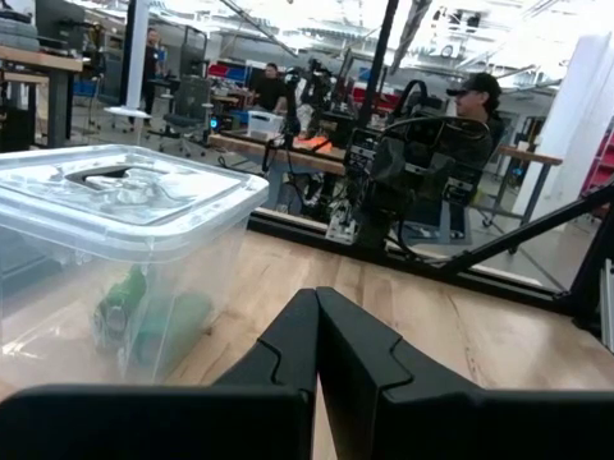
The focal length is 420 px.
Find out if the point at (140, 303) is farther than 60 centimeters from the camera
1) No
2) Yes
1
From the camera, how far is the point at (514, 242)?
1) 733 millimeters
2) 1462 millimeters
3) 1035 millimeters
1
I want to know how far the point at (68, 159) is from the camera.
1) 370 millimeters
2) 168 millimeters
1
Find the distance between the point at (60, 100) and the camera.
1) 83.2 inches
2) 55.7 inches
1
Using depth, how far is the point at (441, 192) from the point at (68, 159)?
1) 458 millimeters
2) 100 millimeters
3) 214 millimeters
1
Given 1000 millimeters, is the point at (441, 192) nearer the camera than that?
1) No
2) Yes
2
